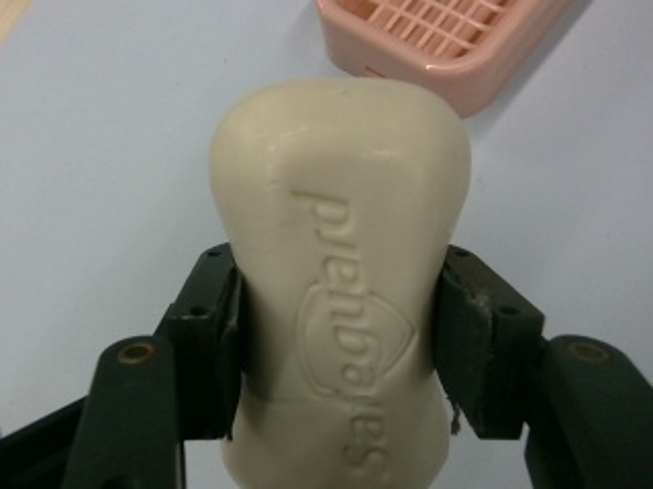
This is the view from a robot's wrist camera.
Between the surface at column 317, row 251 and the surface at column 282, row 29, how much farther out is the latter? The surface at column 282, row 29 is farther by 15.1 cm.
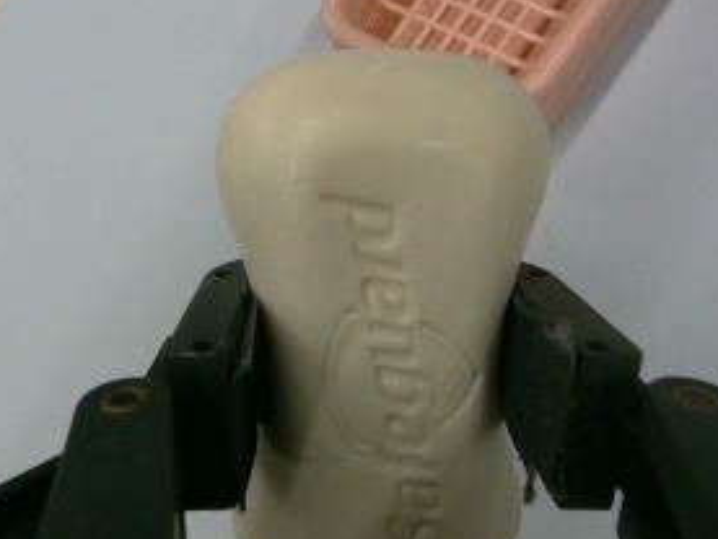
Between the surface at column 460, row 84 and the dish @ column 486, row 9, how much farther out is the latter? The dish @ column 486, row 9 is farther by 12.1 cm.
